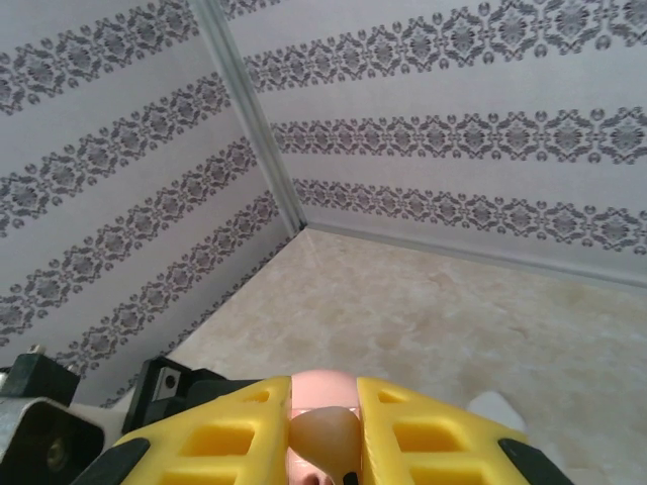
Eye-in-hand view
1. i need the depth for the surface at (475, 121)
556mm
2. How far away from the viewer does the pale pink earbud seen at (326, 437) sit?
79mm
3. Verify: the surface at (21, 95) has smaller depth from the camera than the white case seen at (495, 409).
no
4. How far is the surface at (475, 121) to the white case seen at (495, 409)?
377mm
5. Which would the camera see as farther away: the surface at (367, 120) or the surface at (439, 417)?
the surface at (367, 120)
